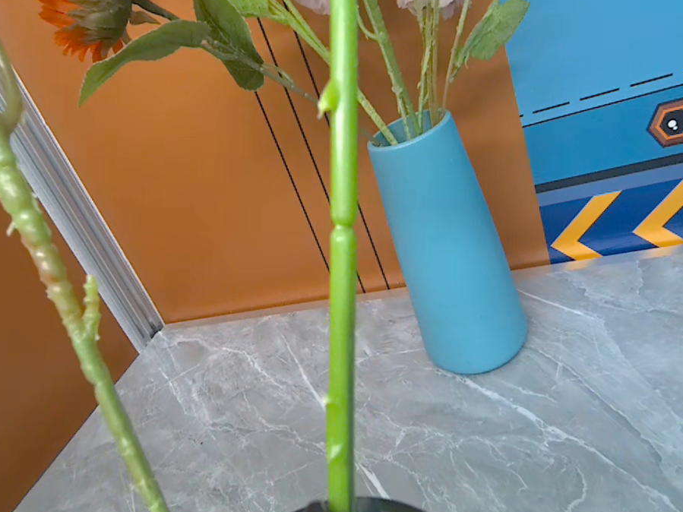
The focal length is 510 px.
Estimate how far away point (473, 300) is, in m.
0.434
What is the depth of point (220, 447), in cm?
51.6
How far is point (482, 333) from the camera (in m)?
0.445
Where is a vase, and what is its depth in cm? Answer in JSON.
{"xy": [444, 232], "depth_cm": 41.1}
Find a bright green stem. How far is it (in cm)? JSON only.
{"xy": [7, 172], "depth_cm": 12.2}
